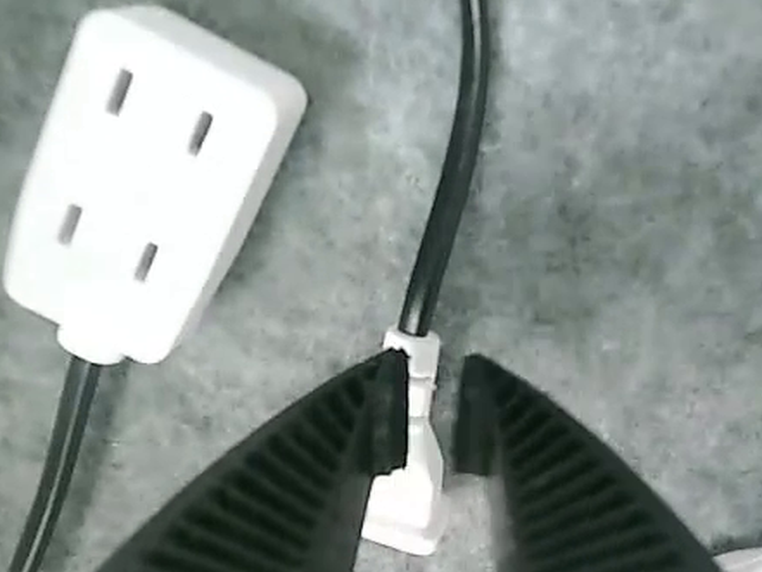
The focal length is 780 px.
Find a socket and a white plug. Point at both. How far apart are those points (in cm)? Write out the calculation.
Socket: pixel (142, 182), depth ≈ 12.3 cm
White plug: pixel (405, 508), depth ≈ 15.1 cm
Difference in the image plane ≈ 7.3 cm
Depth difference = 15.1 - 12.3 = 2.8 cm
Straight-line distance = √(difference in the image plane² + depth difference²) = √(7.3² + 2.8²) = 7.8 cm
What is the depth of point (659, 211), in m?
0.140
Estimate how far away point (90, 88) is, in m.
0.119
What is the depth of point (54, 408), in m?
0.157
